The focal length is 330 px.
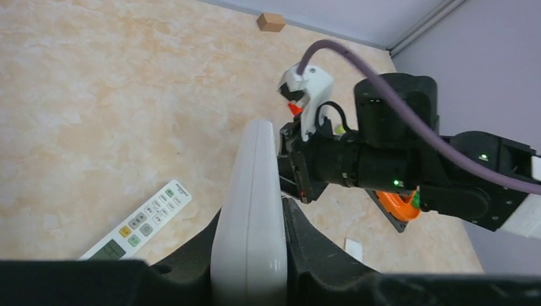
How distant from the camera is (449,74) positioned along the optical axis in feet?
2.817

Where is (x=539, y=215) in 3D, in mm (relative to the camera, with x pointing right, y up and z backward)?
(220, -52, -275)

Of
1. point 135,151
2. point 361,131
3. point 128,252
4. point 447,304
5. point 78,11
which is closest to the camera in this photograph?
point 447,304

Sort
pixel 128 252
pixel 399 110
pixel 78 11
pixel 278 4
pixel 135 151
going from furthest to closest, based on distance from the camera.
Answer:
pixel 278 4 → pixel 78 11 → pixel 135 151 → pixel 128 252 → pixel 399 110

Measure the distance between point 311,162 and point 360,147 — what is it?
5.7cm

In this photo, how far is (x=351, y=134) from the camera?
0.369 m

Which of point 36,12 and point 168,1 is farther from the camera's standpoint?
point 168,1

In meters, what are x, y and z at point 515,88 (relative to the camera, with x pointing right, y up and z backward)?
(0.538, 0.142, -0.742)

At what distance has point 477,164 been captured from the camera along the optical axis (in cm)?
27.5

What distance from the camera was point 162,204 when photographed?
39.2 cm

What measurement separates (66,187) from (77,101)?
0.116 metres

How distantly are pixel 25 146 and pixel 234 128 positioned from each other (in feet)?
0.899

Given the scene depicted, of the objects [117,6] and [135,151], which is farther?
[117,6]

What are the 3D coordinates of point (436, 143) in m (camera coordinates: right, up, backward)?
(0.140, 0.008, -0.284)

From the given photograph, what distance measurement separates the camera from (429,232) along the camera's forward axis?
684 millimetres

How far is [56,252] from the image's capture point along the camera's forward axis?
0.331 meters

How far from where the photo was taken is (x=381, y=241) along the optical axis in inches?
23.45

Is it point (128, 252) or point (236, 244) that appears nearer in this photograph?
point (236, 244)

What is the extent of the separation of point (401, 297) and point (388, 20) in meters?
0.940

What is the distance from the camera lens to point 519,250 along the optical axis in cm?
72.2

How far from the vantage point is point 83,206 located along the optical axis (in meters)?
0.362

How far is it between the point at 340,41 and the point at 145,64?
0.516 meters

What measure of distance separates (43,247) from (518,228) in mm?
448
